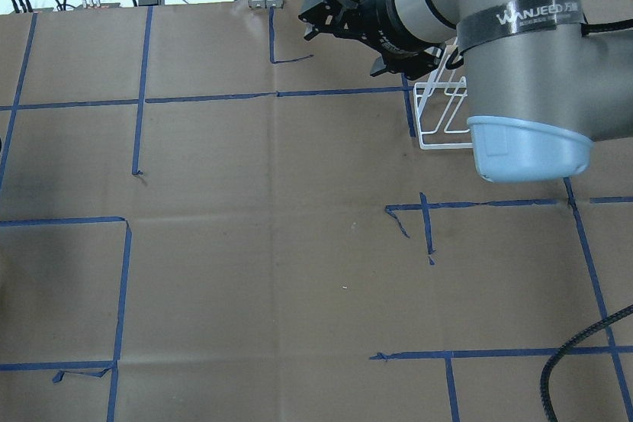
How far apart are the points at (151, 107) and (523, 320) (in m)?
0.720
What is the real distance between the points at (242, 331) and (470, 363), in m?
0.335
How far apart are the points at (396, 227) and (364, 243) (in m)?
0.059
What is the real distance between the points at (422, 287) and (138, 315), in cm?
44.3
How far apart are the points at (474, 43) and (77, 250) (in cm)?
70.1
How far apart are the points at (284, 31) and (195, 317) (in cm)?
58.3
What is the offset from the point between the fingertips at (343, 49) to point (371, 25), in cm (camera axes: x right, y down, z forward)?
0.4, 2.3, -13.7
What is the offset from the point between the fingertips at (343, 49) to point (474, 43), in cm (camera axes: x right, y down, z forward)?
5.1, 7.9, -25.9
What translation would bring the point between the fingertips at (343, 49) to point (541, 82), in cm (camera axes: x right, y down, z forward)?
8.5, 11.2, -28.0
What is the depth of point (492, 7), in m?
0.349
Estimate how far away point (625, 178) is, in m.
0.873
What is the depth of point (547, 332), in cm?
78.0
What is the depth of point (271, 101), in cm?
98.0
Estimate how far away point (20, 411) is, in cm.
77.3
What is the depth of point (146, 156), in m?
0.944
